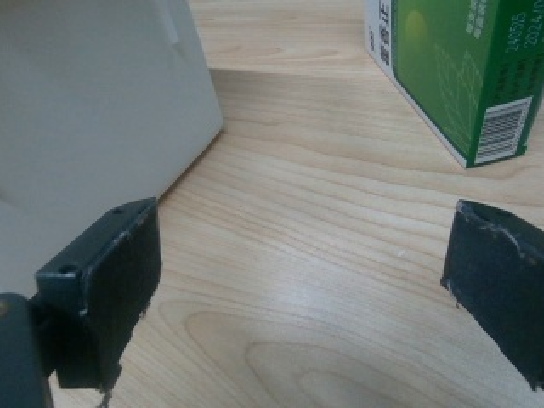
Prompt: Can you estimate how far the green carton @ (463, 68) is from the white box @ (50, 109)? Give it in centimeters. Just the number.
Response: 16.6

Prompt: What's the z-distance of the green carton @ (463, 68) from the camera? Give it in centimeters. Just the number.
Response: 15.4

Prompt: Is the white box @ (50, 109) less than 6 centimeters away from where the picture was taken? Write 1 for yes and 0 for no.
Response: 0

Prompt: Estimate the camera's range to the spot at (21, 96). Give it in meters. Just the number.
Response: 0.128

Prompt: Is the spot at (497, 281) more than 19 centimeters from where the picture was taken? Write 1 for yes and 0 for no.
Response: 0

